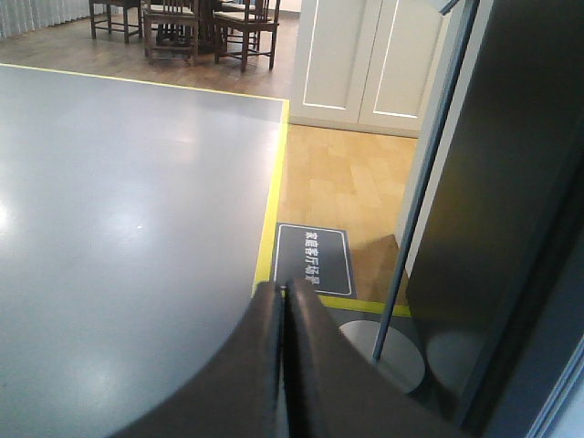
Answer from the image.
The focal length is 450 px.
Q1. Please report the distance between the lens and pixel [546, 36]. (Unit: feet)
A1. 2.8 feet

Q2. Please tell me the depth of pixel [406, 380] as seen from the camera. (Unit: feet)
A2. 4.0 feet

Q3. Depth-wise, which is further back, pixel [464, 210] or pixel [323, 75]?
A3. pixel [323, 75]

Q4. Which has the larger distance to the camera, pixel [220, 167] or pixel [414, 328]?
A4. pixel [220, 167]

